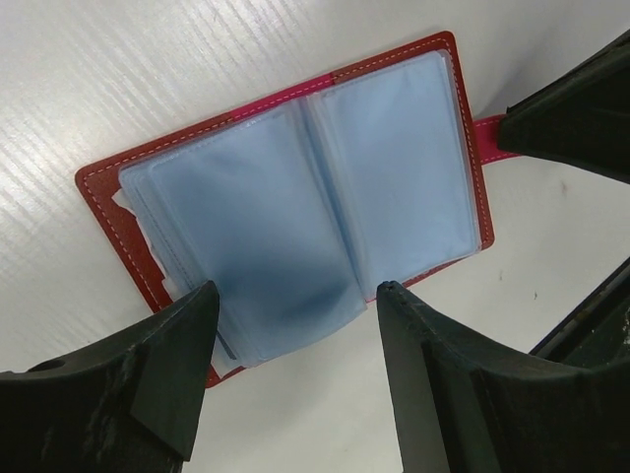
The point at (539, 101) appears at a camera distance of 151mm.
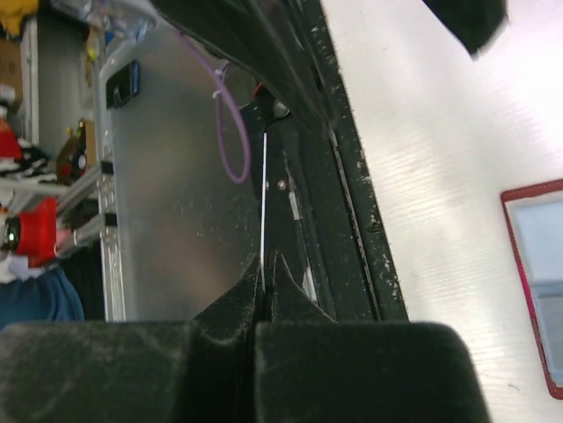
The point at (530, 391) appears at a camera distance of 263mm.
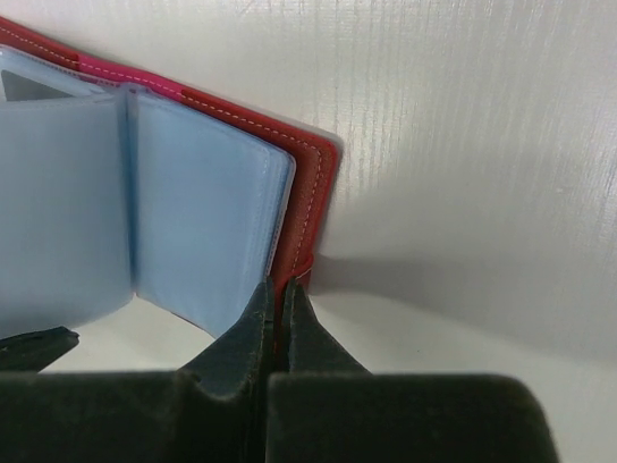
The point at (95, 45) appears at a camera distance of 158mm.
